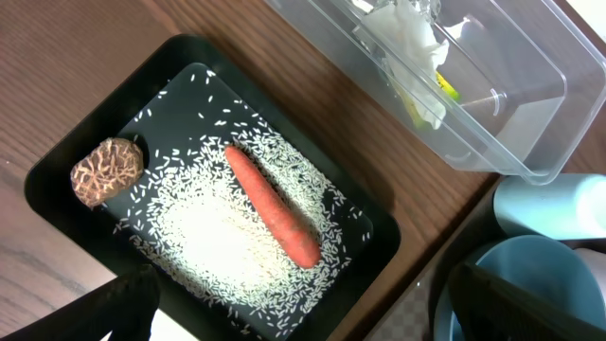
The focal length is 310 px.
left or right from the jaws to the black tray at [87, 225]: left
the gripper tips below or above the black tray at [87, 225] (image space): below
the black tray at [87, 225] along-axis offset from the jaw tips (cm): 14
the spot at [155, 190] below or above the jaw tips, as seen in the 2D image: above
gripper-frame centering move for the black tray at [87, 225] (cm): 19 to the left, then 9 down
